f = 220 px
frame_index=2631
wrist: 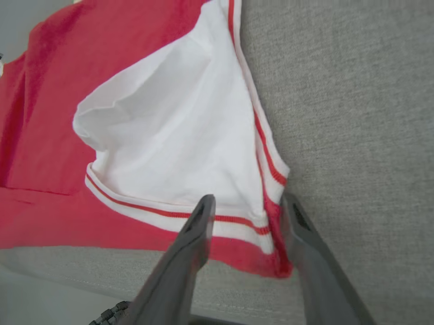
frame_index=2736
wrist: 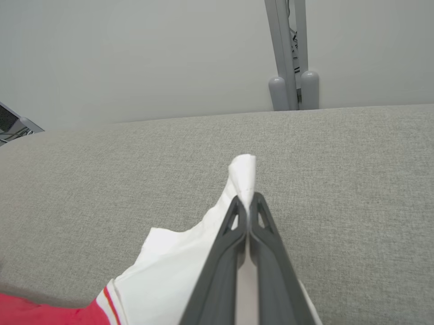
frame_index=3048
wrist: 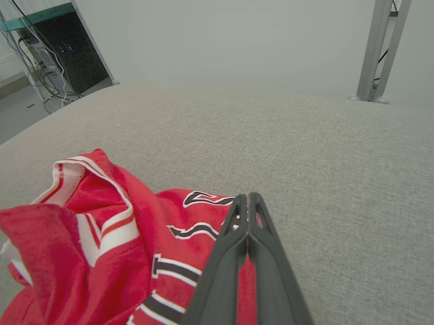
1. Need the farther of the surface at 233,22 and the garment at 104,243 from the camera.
The surface at 233,22 sits farther back.
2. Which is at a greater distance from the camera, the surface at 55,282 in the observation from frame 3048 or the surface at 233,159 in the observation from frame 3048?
That would be the surface at 233,159 in the observation from frame 3048.
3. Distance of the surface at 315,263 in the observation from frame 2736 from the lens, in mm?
Close to 145 millimeters.
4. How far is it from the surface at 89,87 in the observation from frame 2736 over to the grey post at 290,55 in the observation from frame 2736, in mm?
Roughly 550 millimeters in a straight line.
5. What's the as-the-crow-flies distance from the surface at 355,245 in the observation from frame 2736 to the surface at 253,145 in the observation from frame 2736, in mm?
The distance is about 131 millimeters.
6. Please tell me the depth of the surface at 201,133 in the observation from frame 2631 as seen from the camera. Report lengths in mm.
Close to 141 millimeters.
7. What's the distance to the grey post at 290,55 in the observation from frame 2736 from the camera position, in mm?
Roughly 430 millimeters.
